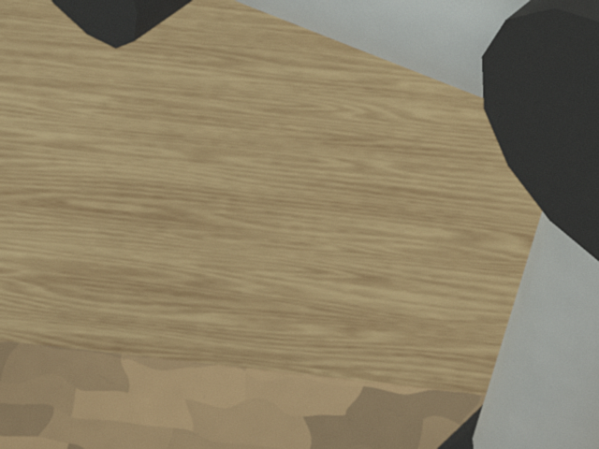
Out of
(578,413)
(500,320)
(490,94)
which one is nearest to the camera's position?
(490,94)

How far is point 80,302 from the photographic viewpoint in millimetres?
1591

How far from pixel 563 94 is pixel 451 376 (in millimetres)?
1245

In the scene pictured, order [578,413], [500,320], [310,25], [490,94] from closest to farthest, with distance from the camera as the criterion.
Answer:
1. [490,94]
2. [310,25]
3. [578,413]
4. [500,320]

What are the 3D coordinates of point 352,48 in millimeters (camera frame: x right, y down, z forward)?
(75, -251, 1800)

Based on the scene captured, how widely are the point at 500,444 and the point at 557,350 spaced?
10.9cm

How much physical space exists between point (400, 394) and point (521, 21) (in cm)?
51.7

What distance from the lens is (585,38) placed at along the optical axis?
1.001 feet

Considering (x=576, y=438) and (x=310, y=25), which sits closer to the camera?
(x=310, y=25)

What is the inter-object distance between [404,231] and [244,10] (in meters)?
0.427

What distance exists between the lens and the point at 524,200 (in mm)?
1674

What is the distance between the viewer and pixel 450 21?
0.356 m

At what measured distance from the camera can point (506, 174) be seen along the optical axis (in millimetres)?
1695

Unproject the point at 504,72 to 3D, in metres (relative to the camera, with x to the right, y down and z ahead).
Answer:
(0.055, -0.041, 0.340)

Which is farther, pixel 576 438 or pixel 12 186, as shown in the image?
pixel 12 186

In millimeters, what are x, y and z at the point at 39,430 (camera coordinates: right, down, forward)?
(-163, 130, 797)

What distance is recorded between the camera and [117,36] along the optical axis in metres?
0.448

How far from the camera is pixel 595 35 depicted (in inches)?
11.86

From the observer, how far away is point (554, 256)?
0.417 meters

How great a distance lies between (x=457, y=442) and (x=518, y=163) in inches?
11.06

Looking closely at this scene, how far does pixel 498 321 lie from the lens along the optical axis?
1.584 metres

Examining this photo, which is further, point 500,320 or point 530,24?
point 500,320

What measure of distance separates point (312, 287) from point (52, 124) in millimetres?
431
